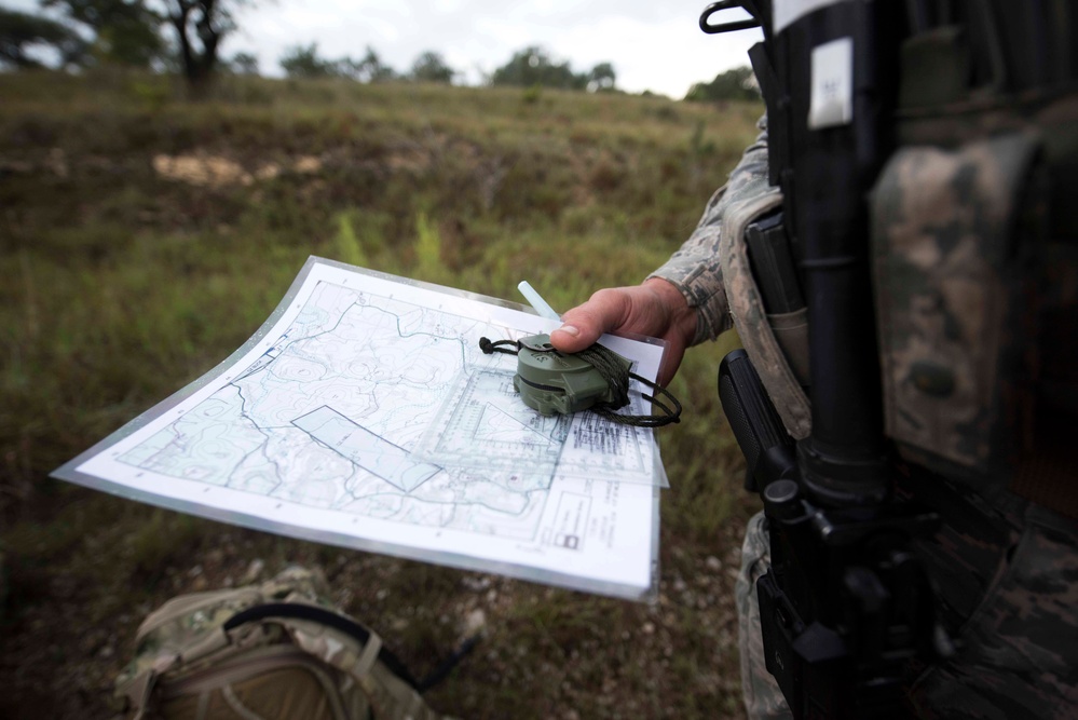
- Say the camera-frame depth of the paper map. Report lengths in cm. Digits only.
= 46.5
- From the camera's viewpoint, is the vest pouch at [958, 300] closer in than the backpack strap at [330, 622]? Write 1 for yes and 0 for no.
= 1
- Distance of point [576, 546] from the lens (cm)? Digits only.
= 38.3
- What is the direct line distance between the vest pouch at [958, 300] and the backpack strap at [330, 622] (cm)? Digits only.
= 73.5
